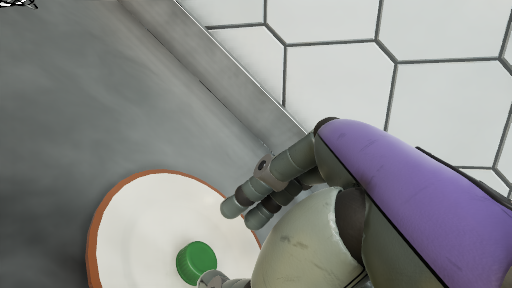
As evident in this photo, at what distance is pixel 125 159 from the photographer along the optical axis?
0.22 metres

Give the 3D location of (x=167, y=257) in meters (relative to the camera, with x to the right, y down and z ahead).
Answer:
(-0.057, 0.073, 0.185)

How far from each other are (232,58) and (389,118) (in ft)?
0.77

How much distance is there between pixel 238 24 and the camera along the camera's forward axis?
40.1 cm

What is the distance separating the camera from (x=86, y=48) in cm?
28.1

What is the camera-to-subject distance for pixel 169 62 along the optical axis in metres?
0.39

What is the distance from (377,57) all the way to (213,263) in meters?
0.33

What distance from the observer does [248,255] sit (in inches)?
9.20

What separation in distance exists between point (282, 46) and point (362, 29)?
10.5 cm

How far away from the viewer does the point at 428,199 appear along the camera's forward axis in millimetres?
64

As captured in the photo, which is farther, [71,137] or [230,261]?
[230,261]

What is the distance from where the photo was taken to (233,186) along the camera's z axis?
0.992 feet

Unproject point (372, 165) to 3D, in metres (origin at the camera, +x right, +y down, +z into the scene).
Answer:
(0.034, 0.006, 0.083)

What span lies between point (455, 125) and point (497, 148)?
0.211ft

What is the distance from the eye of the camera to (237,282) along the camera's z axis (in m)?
0.12

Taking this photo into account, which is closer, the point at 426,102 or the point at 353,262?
the point at 353,262

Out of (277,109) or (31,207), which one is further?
(277,109)

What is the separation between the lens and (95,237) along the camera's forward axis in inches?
6.02

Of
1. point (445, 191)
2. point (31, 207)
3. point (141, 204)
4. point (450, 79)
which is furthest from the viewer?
point (450, 79)

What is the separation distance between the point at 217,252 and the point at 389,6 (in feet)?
1.14

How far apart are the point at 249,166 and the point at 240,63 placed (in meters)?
0.15

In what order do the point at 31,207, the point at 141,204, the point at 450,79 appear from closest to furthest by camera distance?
the point at 31,207 < the point at 141,204 < the point at 450,79

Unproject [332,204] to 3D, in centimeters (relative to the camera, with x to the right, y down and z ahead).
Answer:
(2.2, 1.7, 8.1)
